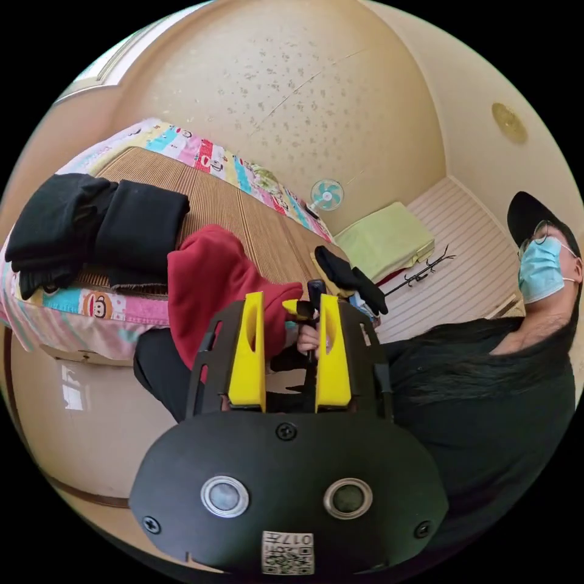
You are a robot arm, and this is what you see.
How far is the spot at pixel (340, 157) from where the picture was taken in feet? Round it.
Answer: The z-distance from the camera to the spot at pixel (340, 157) is 5 feet.
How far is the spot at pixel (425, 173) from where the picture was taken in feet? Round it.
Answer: The z-distance from the camera to the spot at pixel (425, 173) is 6 feet.
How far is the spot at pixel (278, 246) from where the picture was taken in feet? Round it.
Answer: The z-distance from the camera to the spot at pixel (278, 246) is 3 feet.
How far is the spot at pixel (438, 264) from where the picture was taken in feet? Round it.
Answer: The z-distance from the camera to the spot at pixel (438, 264) is 7 feet.
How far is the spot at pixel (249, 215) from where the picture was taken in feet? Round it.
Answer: The z-distance from the camera to the spot at pixel (249, 215) is 3 feet.
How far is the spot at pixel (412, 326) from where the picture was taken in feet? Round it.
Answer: The z-distance from the camera to the spot at pixel (412, 326) is 7 feet.
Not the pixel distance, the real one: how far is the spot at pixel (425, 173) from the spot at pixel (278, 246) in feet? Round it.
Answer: The spot at pixel (425, 173) and the spot at pixel (278, 246) are 9 feet apart.
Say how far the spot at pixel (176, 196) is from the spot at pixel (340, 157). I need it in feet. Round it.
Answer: The spot at pixel (176, 196) and the spot at pixel (340, 157) are 6 feet apart.
